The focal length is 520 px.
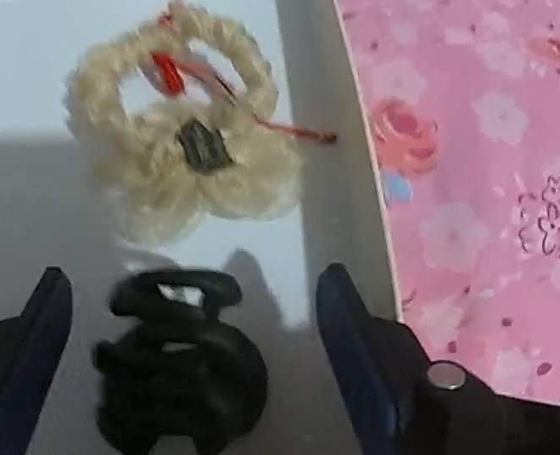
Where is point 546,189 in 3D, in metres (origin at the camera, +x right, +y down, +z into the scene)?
(0.103, -0.010, 0.183)

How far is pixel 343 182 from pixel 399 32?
0.304ft

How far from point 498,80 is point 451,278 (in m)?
0.097

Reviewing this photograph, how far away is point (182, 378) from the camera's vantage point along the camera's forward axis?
0.359 ft

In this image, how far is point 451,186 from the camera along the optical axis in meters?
0.185

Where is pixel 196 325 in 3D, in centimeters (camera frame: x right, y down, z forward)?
(-1.7, 2.1, 11.0)

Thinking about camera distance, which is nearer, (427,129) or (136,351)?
(136,351)

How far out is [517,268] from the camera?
168 millimetres

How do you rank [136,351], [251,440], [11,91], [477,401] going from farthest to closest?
[11,91], [251,440], [136,351], [477,401]

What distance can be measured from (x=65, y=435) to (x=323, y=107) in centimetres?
14.5

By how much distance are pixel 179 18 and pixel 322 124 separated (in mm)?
66

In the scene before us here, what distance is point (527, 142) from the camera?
193 millimetres

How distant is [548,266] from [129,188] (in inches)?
5.98

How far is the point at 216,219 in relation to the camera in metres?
0.176

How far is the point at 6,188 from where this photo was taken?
0.174 metres

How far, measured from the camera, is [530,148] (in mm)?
192

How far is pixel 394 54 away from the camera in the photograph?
218 mm

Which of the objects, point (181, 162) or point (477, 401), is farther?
point (181, 162)

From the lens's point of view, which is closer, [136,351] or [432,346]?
[136,351]

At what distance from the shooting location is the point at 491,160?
18.9cm

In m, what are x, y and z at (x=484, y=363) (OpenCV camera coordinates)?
(0.065, 0.044, 0.153)

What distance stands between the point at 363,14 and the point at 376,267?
14.1 centimetres

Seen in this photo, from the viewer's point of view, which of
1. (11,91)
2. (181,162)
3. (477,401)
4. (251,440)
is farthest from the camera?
(11,91)
